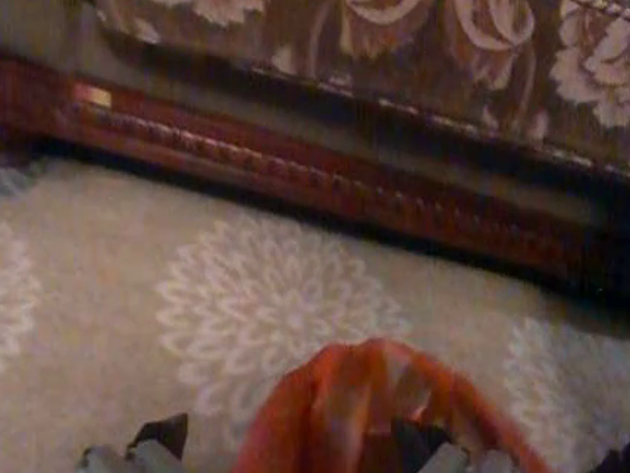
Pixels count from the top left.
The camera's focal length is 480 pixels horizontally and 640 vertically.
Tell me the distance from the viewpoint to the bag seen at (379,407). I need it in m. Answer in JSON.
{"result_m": 0.377}
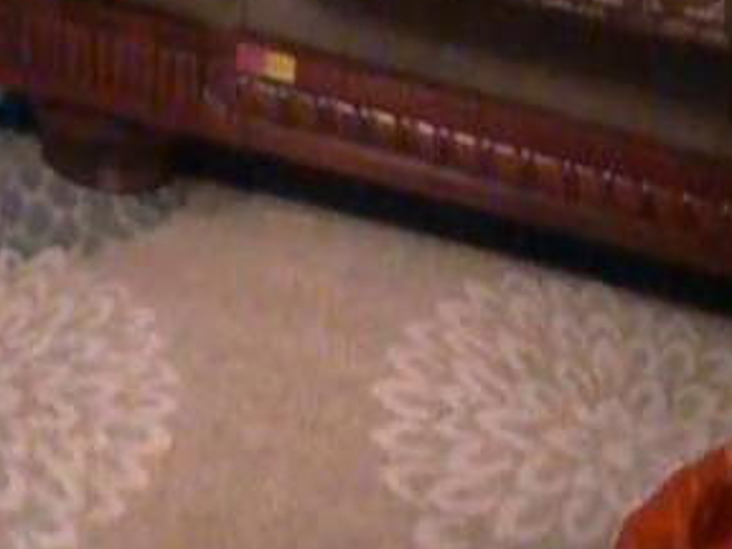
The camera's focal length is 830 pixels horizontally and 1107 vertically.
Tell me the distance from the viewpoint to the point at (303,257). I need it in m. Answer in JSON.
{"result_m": 0.875}
